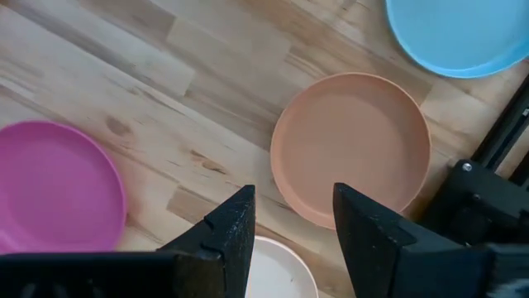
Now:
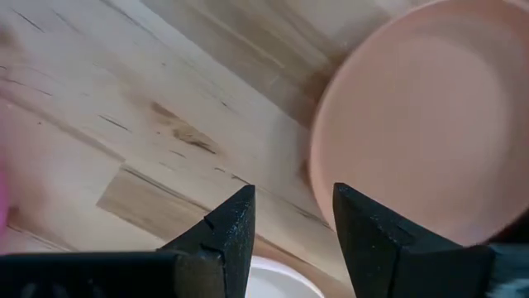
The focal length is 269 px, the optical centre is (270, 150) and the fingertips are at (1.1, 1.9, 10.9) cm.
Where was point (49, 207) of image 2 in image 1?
[143, 212]
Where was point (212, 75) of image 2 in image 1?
[219, 133]
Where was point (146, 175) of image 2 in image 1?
[191, 190]
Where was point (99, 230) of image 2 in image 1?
[167, 224]
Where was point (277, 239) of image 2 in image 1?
[268, 224]
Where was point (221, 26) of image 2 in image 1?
[222, 110]
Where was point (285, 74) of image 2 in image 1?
[257, 127]
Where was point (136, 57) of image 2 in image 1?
[183, 129]
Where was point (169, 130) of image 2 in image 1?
[200, 163]
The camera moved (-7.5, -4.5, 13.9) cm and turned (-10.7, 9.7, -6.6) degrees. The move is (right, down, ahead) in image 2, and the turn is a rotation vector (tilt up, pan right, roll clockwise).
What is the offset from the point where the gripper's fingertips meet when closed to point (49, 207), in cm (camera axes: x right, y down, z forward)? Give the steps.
Same point in image 1: (143, 212)
Lens distortion: small
Without the rotation = (143, 212) rotated by (10.7, -9.7, 6.6) degrees = (81, 146)
Shift in y = 146 - 207 = -61 px
Pixels from centre = 146 - 150 = -4 px
Depth = (focal length * move down - pixels from centre * move ahead) / shift = (269 * (-4.5) - (-4) * 13.9) / (-61) = (-1210.5 - (-55.6)) / (-61) = -1154.9 / (-61) = 18.9 cm
Right of the camera ~ -15.8 cm
Down from the camera ~ 4.1 cm
Offset = (right, down, depth) - fingertips = (-15.8, 4.1, 18.9) - (1.1, 1.9, 10.9) = (-16.9, 2.2, 8.0) cm
Is that point where the fingertips would close? no
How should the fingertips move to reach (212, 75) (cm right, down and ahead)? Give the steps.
Same point in image 1: (219, 133)
Lens distortion: small
Without the rotation = (219, 133) rotated by (10.7, -9.7, 6.6) degrees = (173, 70)
Shift in x = 173 - 212 = -39 px
Pixels from centre = 173 - 270 = -97 px
Depth = (focal length * move right - pixels from centre * move ahead) / shift = (269 * (-7.5) - (-97) * 13.9) / (-39) = (-2017.5 - (-1348.3)) / (-39) = -669.2 / (-39) = 17.2 cm
Right of the camera = (x - centre x) * depth / focal length = (212 - 270) * 17.2 / 269 = -3.7 cm
Down from the camera = (y - centre y) * depth / focal length = (75 - 150) * 17.2 / 269 = -4.8 cm
Offset = (right, down, depth) - fingertips = (-3.7, -4.8, 17.2) - (1.1, 1.9, 10.9) = (-4.8, -6.7, 6.3) cm
Is that point where the fingertips would close? no
